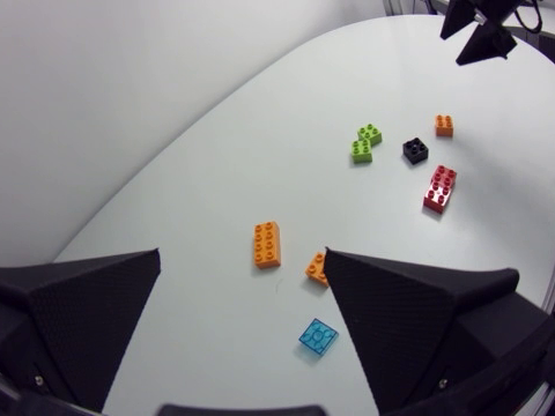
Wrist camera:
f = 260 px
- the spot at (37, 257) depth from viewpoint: 22.1 inches.
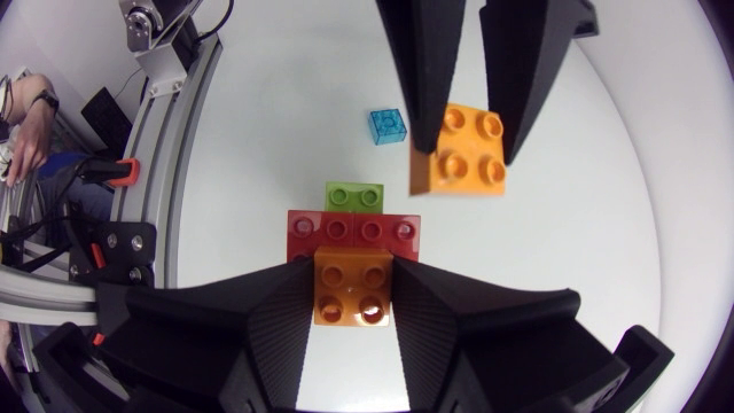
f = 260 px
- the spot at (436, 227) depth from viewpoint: 9.7 inches.
